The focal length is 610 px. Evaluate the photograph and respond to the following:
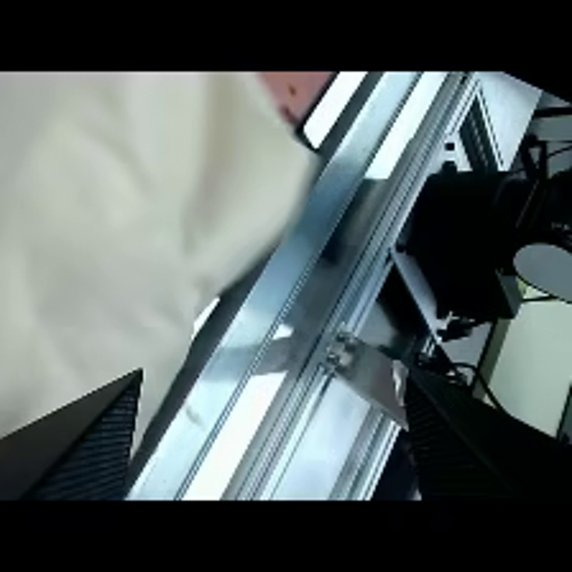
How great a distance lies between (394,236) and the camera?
54.3 centimetres

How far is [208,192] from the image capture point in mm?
408

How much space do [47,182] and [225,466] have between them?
0.747 feet

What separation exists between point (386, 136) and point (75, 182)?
1.013ft

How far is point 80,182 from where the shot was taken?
0.33 m

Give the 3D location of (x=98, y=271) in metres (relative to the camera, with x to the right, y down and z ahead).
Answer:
(-0.096, -0.014, 0.349)

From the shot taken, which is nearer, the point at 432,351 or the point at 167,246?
the point at 167,246

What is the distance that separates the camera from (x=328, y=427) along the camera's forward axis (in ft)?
1.66

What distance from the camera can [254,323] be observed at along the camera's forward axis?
0.44m

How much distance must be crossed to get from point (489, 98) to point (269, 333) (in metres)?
0.41

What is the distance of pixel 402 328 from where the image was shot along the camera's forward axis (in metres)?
0.59

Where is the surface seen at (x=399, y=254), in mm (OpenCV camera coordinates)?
(119, -38, 549)

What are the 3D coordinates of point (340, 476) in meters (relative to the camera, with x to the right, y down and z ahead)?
(0.065, 0.158, 0.536)

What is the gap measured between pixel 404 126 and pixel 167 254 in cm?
29.8

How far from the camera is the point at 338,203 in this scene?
497 mm

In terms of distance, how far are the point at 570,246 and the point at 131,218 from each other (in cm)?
33.0

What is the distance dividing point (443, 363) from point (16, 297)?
45.8 centimetres

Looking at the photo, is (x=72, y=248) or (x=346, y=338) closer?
(x=72, y=248)

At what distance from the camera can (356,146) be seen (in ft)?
1.67

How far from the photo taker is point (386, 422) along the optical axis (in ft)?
1.90
